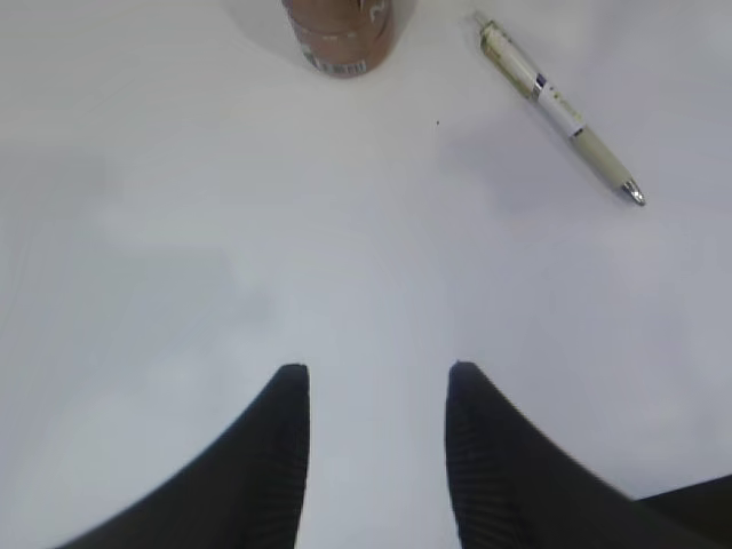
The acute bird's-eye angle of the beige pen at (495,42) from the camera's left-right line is 52 deg.
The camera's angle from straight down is 7 deg.
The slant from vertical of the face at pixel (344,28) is 2 deg.
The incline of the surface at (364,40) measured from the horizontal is 89 deg.
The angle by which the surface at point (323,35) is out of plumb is 1 deg.
